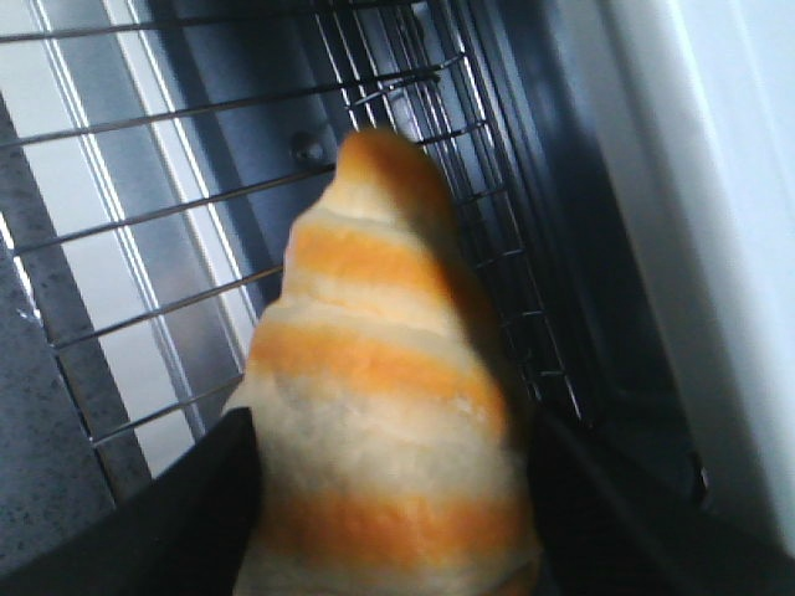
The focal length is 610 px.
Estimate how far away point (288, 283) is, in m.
0.120
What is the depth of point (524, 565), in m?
0.103
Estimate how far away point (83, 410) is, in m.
0.206
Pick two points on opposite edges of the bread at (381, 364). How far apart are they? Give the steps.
Actual span ≈ 4.9 cm
Edges: (245, 370), (503, 360)
Apparent span = √((503 - 245)² + (370 - 360)²) = 258 px
